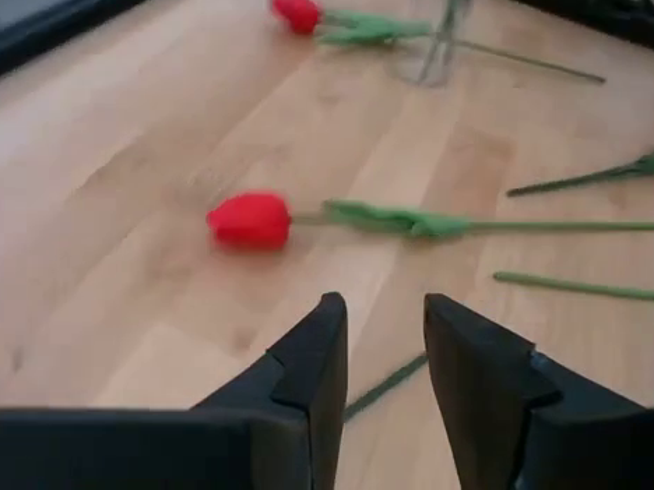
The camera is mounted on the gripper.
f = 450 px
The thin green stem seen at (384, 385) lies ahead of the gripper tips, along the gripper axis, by 0.092 m.
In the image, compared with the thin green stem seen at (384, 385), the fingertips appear higher.
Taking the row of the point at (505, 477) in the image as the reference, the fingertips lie above it.
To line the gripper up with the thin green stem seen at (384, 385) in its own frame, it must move 0.089 m down.
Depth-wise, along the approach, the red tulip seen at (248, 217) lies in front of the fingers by 0.137 m.
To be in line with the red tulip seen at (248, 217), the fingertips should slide 0.062 m to the left.
